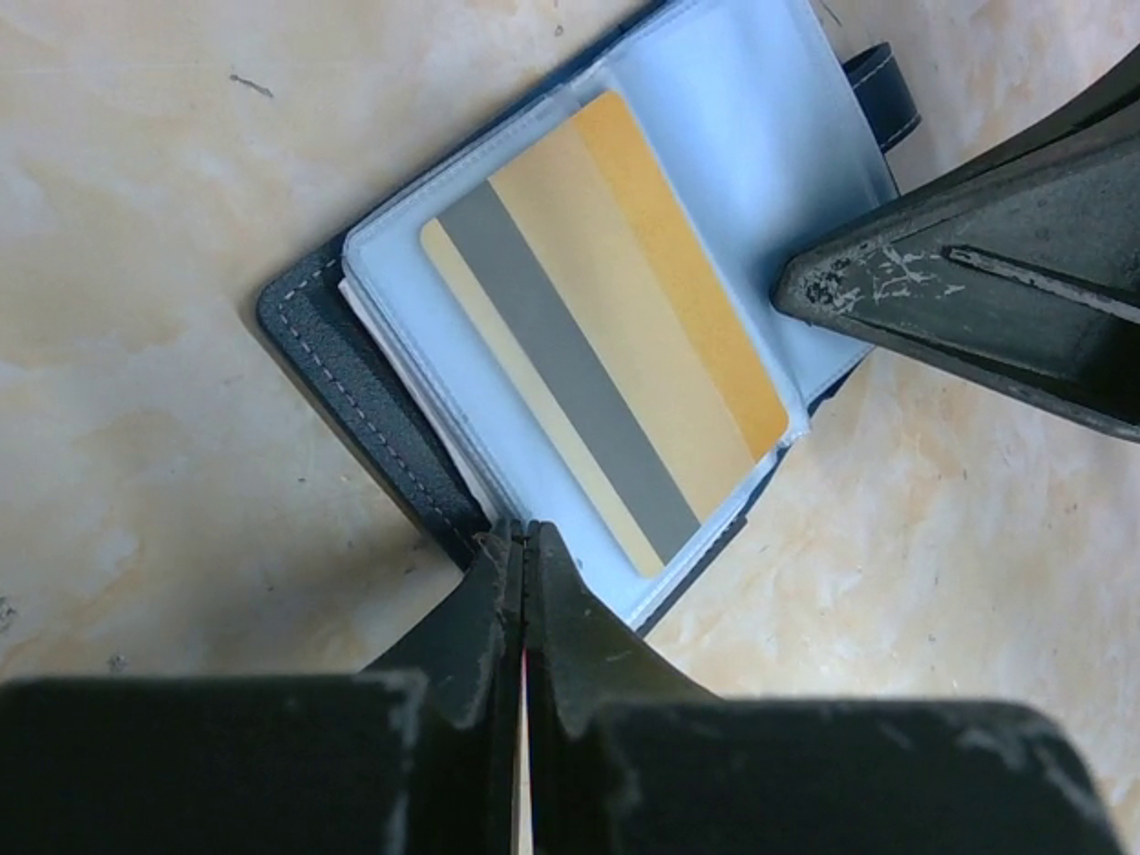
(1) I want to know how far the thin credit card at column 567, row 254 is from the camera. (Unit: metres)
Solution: Approx. 0.151 metres
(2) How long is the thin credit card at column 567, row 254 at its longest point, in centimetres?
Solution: Approx. 8.4 centimetres
